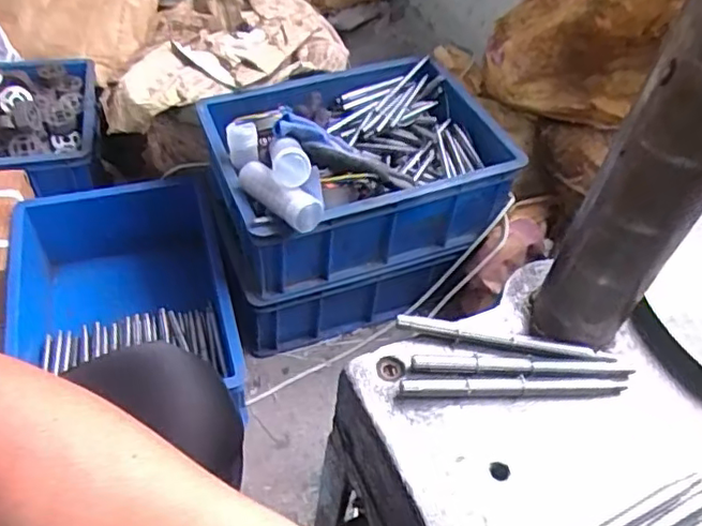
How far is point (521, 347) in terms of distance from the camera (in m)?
0.49

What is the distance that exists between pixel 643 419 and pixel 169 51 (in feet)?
2.79

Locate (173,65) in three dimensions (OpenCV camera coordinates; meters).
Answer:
(-0.277, -0.307, 0.975)

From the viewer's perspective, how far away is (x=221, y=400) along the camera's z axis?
42.9cm

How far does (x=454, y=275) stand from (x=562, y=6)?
16.79 inches

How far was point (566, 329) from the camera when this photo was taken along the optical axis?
0.49m

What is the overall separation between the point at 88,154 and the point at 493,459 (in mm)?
901

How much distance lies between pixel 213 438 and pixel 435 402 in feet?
0.52

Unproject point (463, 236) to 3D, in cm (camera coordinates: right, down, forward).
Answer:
(16.9, -4.1, 97.9)

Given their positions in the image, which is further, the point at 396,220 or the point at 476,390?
the point at 396,220

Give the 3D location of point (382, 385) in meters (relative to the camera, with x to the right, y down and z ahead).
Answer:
(0.022, 0.090, 0.468)

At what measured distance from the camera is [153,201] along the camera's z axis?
1.02 metres

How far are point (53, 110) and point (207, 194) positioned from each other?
0.37 metres

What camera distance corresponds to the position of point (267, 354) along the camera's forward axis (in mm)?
989

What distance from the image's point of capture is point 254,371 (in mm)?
978

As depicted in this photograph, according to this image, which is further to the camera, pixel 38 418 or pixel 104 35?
pixel 104 35

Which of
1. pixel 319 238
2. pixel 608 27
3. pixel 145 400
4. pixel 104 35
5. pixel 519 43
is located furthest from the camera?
pixel 104 35

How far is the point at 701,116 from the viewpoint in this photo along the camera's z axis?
1.133 ft

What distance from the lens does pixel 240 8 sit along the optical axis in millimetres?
1135

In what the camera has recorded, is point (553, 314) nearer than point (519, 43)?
Yes

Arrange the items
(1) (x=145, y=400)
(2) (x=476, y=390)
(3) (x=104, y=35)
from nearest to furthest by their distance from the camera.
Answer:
1. (1) (x=145, y=400)
2. (2) (x=476, y=390)
3. (3) (x=104, y=35)

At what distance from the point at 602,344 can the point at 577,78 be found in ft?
2.09

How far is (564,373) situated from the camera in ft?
1.57
